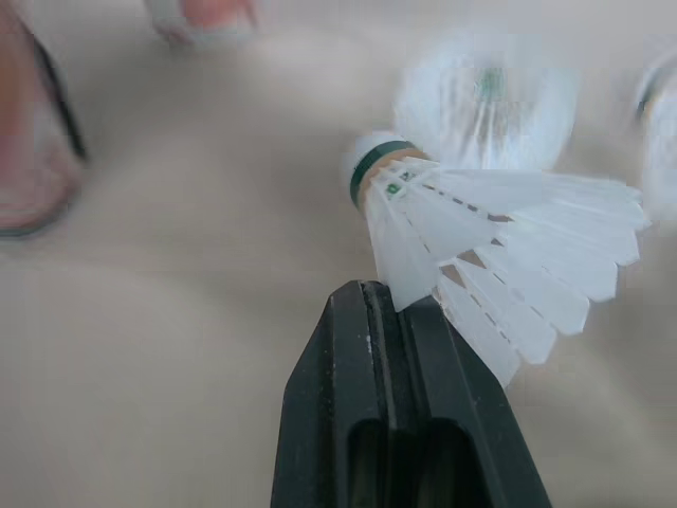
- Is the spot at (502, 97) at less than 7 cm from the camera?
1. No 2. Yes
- 1.
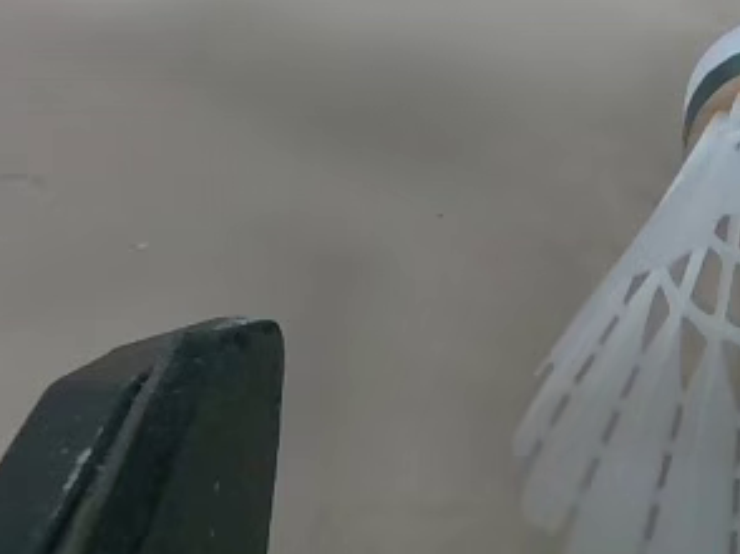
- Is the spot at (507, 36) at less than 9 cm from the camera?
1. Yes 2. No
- 2.
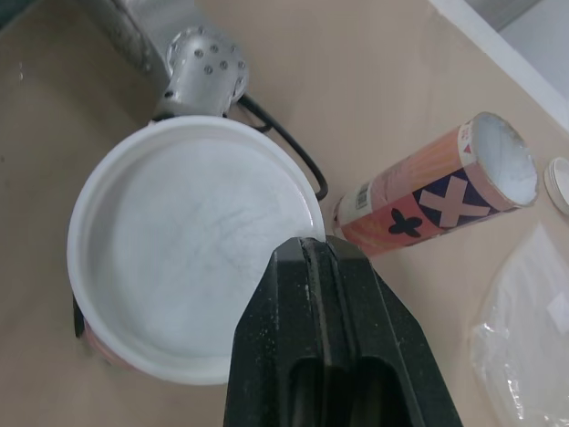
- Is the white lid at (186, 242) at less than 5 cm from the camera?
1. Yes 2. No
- 2.
